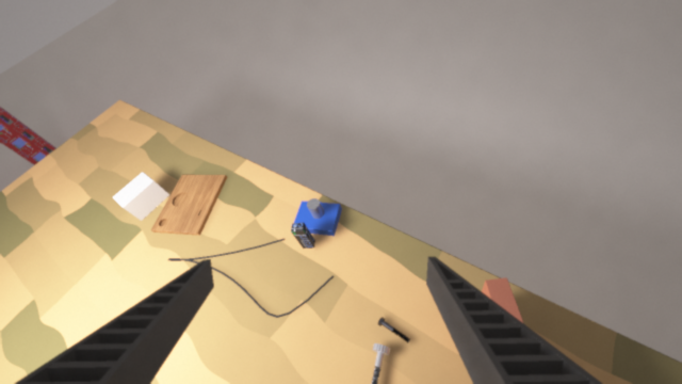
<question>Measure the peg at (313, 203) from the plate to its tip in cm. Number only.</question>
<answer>2.7</answer>
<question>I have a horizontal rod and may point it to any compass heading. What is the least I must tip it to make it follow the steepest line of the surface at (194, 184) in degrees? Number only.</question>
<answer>0</answer>
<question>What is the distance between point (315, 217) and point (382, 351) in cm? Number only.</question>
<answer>20.4</answer>
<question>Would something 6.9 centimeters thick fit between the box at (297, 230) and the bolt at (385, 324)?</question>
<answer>Yes.</answer>
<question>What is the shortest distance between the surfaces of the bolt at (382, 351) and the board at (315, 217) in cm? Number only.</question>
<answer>16.0</answer>
